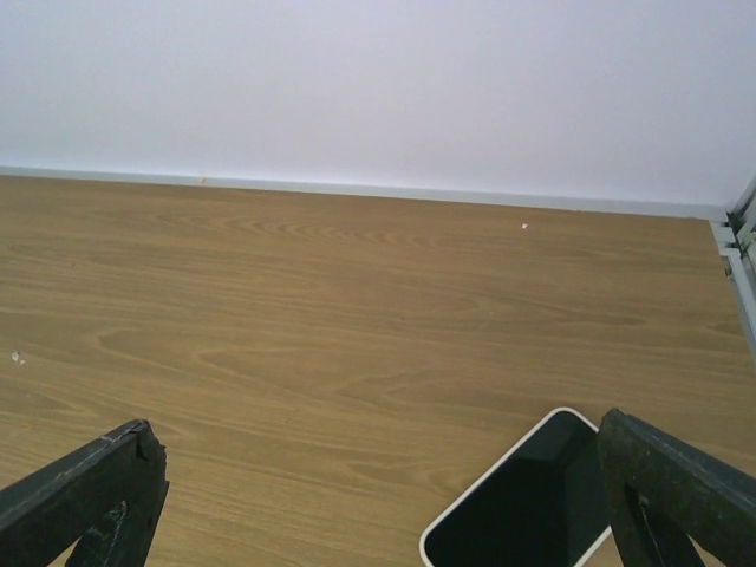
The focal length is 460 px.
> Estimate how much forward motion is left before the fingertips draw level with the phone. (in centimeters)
13.4
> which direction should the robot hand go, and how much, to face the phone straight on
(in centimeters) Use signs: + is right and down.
10.3, 19.3
